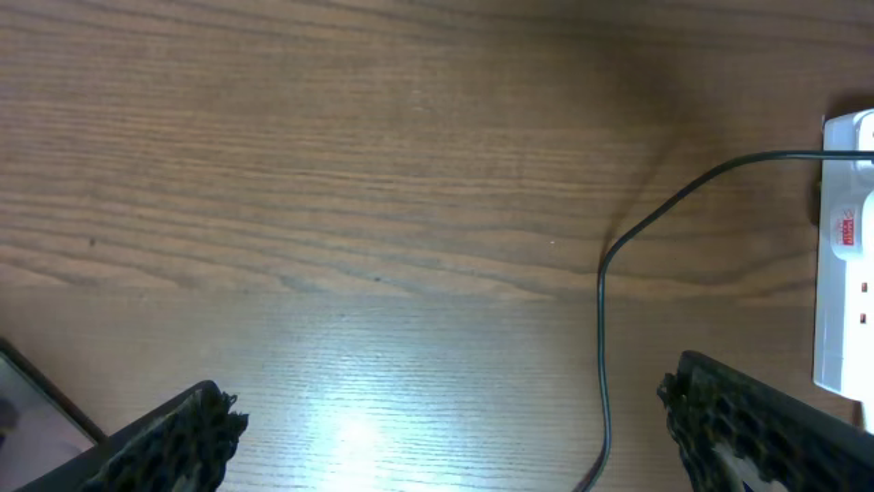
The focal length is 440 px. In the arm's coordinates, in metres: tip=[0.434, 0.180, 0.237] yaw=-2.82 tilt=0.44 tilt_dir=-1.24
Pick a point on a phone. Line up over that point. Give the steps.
Phone: at (49, 432)
Where the gripper would land: (436, 293)
Offset right in the image ≈ -0.301 m
Offset up in the image ≈ -0.110 m
Image right, in the arm's axes = (cos(yaw), sin(yaw)) = (cos(-2.82), sin(-2.82)) = (-0.949, -0.316)
Image up, in the arm's axes = (-sin(yaw), cos(yaw)) = (0.316, -0.949)
Move = offset right · image right + offset up · image up = -0.301 · (-0.949, -0.316) + (-0.110) · (0.316, -0.949) = (0.251, 0.200) m
New position = tip + move = (0.434, 0.180) + (0.251, 0.200) = (0.685, 0.380) m
Distance to move = √(0.251² + 0.200²) = 0.321 m
Lined up already (within 0.02 m)? 0.321 ≥ 0.02, so no
